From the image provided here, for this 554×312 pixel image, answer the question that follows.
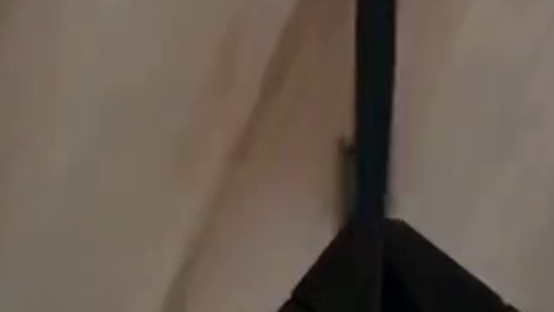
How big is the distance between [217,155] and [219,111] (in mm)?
12

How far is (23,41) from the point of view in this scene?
17.4 centimetres

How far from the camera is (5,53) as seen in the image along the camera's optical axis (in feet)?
0.571

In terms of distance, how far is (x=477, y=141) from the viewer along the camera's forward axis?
0.190 m

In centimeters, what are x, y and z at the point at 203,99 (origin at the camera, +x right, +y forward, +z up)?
(-2.0, 18.1, 1.6)

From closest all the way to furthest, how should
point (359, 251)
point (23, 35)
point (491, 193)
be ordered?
1. point (359, 251)
2. point (23, 35)
3. point (491, 193)

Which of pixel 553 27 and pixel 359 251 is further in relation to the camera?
pixel 553 27

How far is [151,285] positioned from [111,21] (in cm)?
7.5

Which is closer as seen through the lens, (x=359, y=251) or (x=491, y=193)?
(x=359, y=251)

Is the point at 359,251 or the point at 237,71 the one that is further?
the point at 237,71

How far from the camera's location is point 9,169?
18.0 centimetres

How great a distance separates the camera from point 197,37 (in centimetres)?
17.7

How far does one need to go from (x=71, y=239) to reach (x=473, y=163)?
0.118m

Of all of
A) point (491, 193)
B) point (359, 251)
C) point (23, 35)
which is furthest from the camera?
point (491, 193)

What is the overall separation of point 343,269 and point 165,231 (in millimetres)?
110

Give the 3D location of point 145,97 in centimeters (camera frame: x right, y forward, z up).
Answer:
(-3.6, 17.9, 1.6)

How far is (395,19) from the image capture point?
181mm

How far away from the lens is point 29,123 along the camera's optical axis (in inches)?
7.01

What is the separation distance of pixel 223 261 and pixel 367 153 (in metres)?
0.052

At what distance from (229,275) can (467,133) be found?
8.2 centimetres

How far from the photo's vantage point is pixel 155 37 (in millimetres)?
176

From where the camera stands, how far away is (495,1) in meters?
0.183

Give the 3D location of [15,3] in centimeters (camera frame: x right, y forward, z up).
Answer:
(-6.7, 17.2, 4.0)
